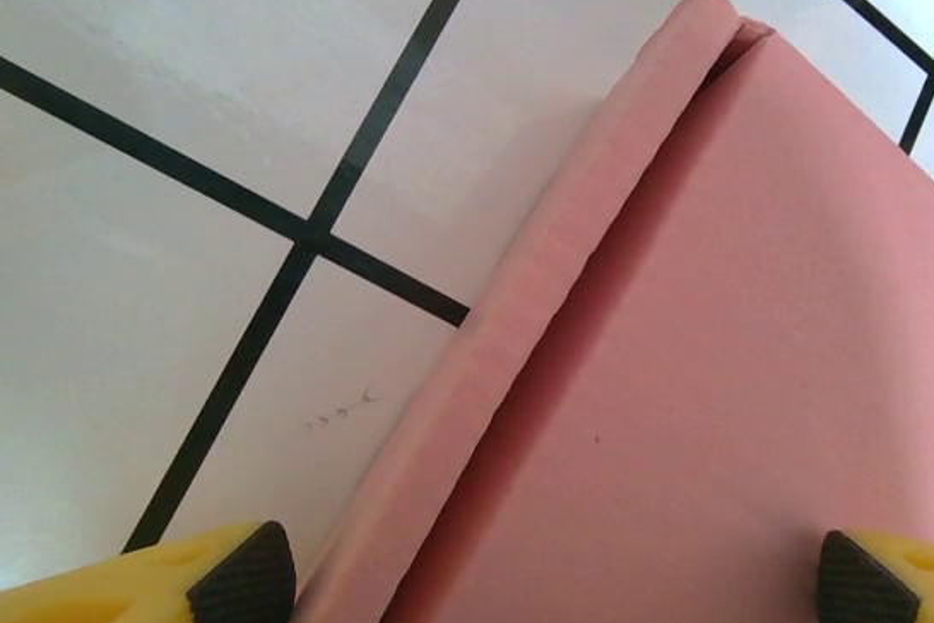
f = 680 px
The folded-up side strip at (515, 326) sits 0.035 m from the gripper's fingertips.
